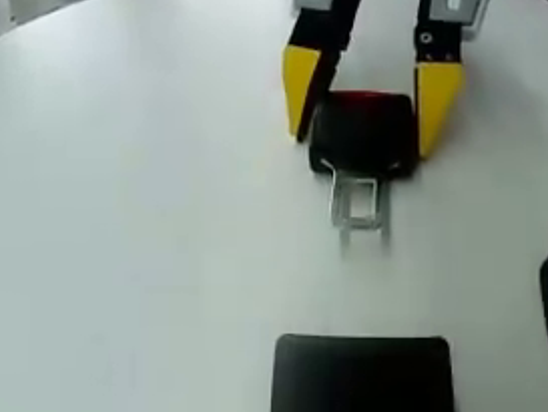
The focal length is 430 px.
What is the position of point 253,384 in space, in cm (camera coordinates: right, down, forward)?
(-0.8, 6.1, 13.9)

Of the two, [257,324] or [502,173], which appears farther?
[502,173]

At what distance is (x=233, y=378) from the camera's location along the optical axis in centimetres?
14.2

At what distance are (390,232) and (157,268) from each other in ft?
0.34

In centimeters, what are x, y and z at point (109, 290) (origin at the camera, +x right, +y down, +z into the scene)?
(-7.3, 3.4, 17.7)

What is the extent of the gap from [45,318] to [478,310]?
0.19 meters

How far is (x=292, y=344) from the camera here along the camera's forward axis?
4.49 inches

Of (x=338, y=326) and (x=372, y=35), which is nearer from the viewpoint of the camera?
(x=338, y=326)

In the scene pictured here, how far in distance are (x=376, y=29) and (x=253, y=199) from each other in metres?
0.22

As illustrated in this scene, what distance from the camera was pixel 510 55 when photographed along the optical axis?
29.5 centimetres

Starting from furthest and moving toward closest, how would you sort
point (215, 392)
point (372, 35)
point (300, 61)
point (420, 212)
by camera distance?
point (372, 35) → point (300, 61) → point (420, 212) → point (215, 392)

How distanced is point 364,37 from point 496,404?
28.8 centimetres

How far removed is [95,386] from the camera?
14.6 centimetres

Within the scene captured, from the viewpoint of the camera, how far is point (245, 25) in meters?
0.36

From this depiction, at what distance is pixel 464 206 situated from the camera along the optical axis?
0.18m

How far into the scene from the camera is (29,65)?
1.347 feet

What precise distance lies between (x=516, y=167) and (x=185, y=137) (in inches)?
7.27

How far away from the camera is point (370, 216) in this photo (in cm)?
18.4

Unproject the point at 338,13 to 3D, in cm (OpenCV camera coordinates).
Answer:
(3.0, -10.8, 21.8)

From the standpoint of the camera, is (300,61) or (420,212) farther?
(300,61)

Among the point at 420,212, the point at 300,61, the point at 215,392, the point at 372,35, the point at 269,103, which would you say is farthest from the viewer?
the point at 372,35

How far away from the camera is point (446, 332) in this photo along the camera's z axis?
14.2cm

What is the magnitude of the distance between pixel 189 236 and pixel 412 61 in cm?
20.4
